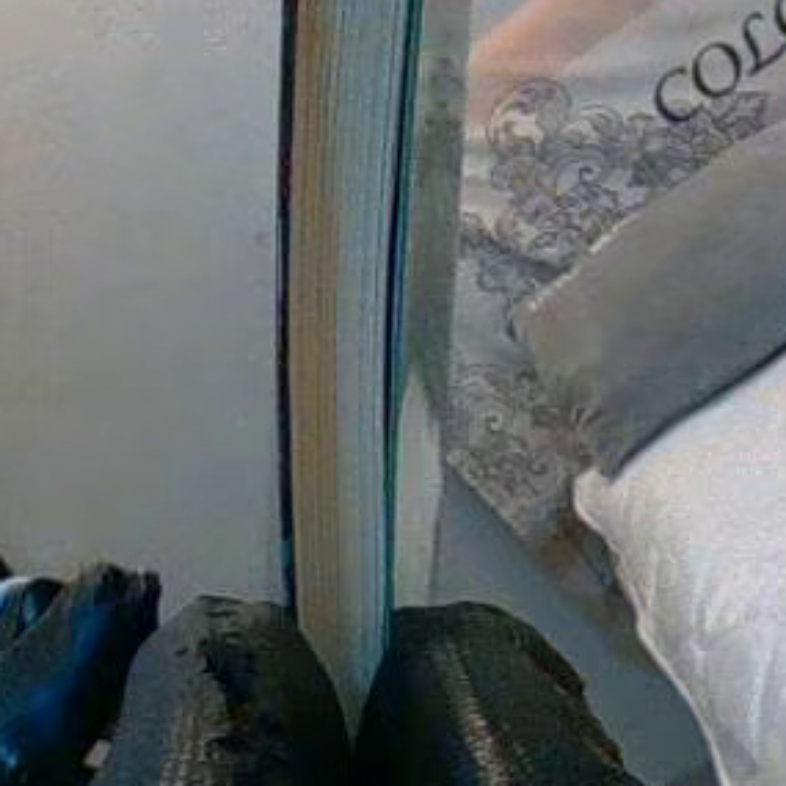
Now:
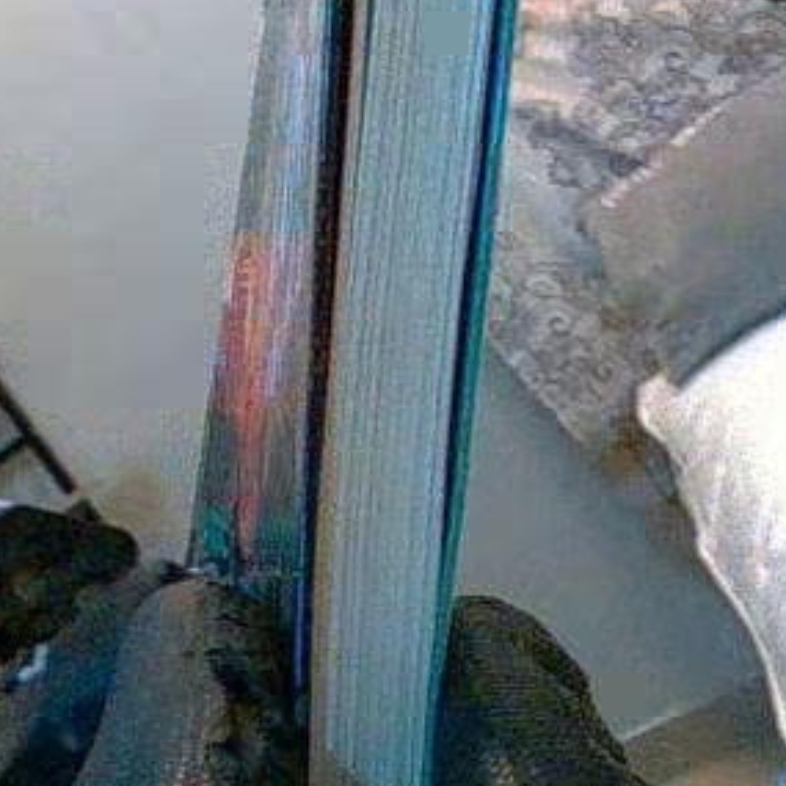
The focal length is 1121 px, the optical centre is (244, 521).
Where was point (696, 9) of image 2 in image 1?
[603, 129]
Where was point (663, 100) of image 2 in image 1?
[579, 211]
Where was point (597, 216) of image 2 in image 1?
[524, 319]
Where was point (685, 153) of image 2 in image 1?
[602, 258]
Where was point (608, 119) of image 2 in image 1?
[528, 230]
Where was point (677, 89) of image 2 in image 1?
[591, 201]
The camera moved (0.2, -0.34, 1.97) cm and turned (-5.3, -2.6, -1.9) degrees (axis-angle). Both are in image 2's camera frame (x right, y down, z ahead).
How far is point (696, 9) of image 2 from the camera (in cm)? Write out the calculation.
In image 1: (603, 129)
Lens distortion: small
With the camera's turn undone = (603, 129) rotated by (5.3, 2.6, 1.9) degrees = (690, 15)
Parallax in x = 690 - 696 = -6 px, too small to triangulate
Depth by eye ≈ 121.9 cm
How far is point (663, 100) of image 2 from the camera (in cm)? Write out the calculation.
In image 1: (579, 211)
Lens distortion: small
With the camera's turn undone = (579, 211) rotated by (5.3, 2.6, 1.9) degrees = (659, 103)
Parallax in x = 659 - 663 = -4 px, too small to triangulate
Depth by eye ≈ 124.3 cm
